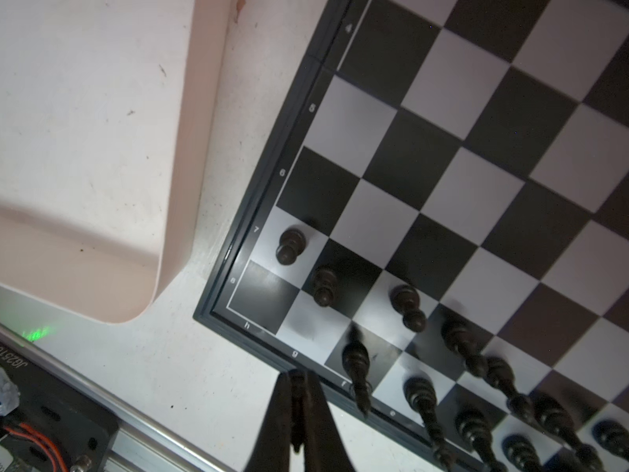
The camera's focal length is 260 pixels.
What's the spatial distance between pixel <431, 333> and pixel <581, 362>?
A: 0.125 m
B: 0.258 m
C: 0.061 m
D: 0.532 m

C

What is the depth value of pixel <82, 98>?
A: 0.132 m
B: 0.083 m

A

Estimate how far from the lens pixel <265, 132> is.
A: 0.074 m
B: 0.130 m
C: 0.229 m
D: 0.402 m

B

At what distance from the camera does pixel <431, 333> appear?
A: 0.083 m
B: 0.124 m

B

What's the distance from my viewpoint to pixel <429, 200>?
A: 0.019 m
B: 0.112 m
C: 0.062 m
D: 0.034 m

B

Let me know the depth of pixel <581, 362>.
A: 0.317 m
B: 0.121 m
C: 0.196 m
D: 0.074 m

B

Checking: how far is pixel <461, 364> from my camera right now?
A: 0.125 m
B: 0.219 m

A

